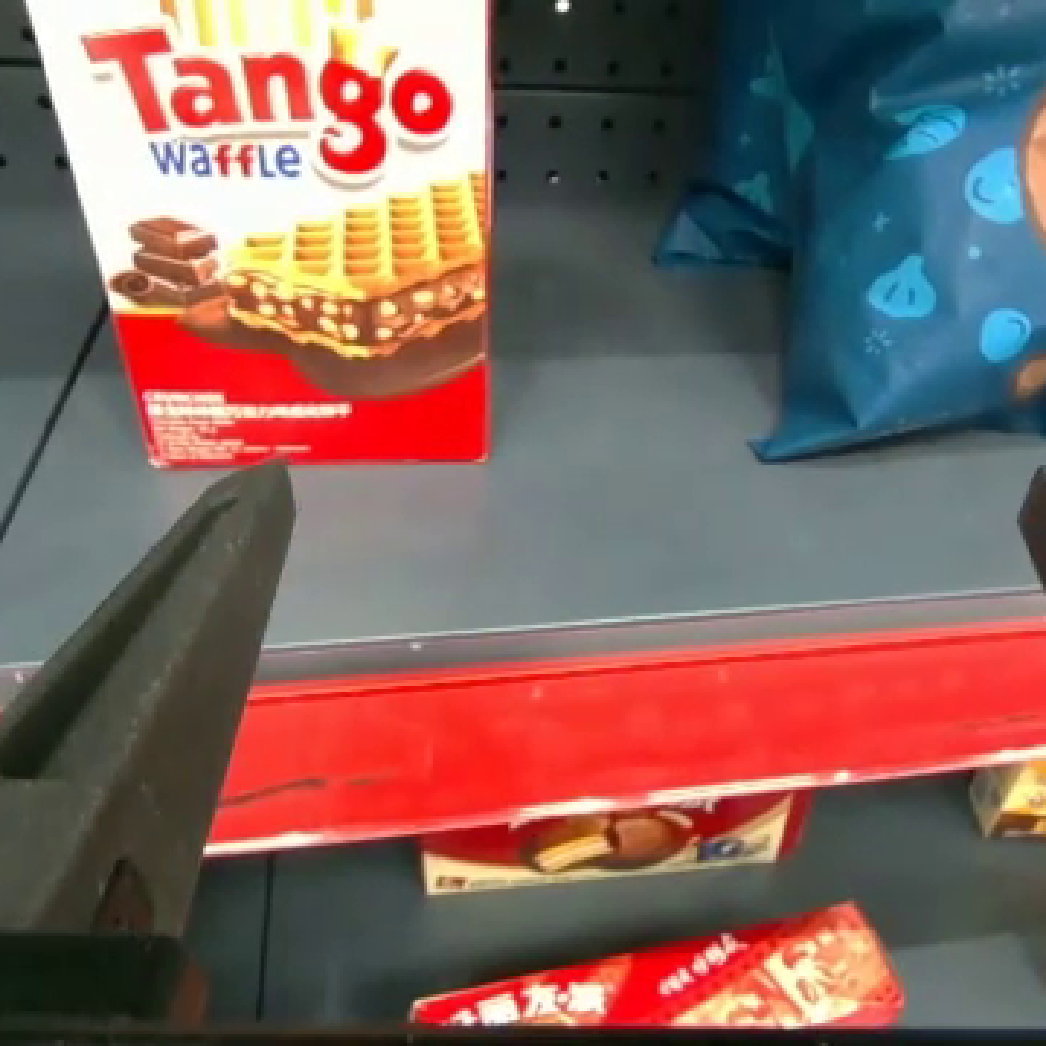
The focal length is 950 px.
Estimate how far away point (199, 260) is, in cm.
23.3
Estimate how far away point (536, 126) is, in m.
0.454
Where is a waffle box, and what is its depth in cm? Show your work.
Location: (274, 120)
Endpoints: (91, 232), (486, 232)
Size in pixels = 486 - 91 = 395 px
Real size ≈ 9.6 cm
Distance = focal length · real size / size in pixels = 950 · 9.6 / 395 = 23.1 cm
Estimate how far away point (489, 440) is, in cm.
28.8
